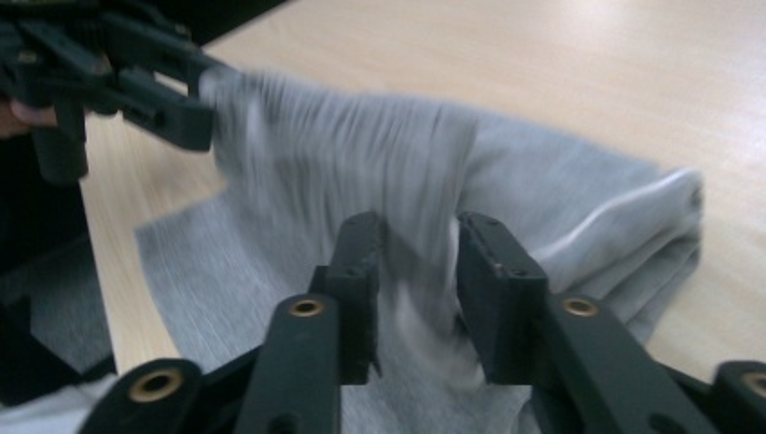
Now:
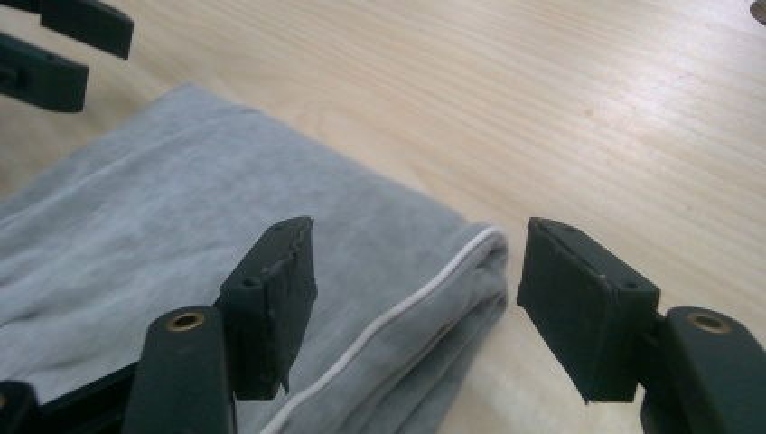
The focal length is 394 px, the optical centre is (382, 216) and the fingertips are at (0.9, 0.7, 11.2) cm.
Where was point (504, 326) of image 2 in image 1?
[694, 283]
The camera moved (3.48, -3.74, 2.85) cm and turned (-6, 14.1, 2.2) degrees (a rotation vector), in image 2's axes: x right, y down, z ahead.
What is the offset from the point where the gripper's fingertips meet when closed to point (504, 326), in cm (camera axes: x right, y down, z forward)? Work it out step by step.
Match in image 1: (694, 283)
Lens distortion: small
Corrected for the turn = (694, 283) rotated by (6, -14.1, -2.2) degrees = (559, 226)
Disparity in y = 226 - 326 = -100 px
Pixels from centre = 226 - 216 = 10 px
Depth = (focal length * move down - pixels from centre * move ahead) / disparity = (394 * (-3.74) - 10 * 2.85) / (-100) = (-1473.56 - 28.5) / (-100) = -1502.06 / (-100) = 15.0 cm
Right of the camera = (x - centre x) * depth / focal length = (504 - 382) * 15.0 / 394 = 4.6 cm
Down from the camera = (y - centre y) * depth / focal length = (326 - 216) * 15.0 / 394 = 4.2 cm
From the fingertips = (right, down, depth) - fingertips = (4.6, 4.2, 15.0) - (0.9, 0.7, 11.2) = (3.7, 3.5, 3.8) cm
Between the fingers? no
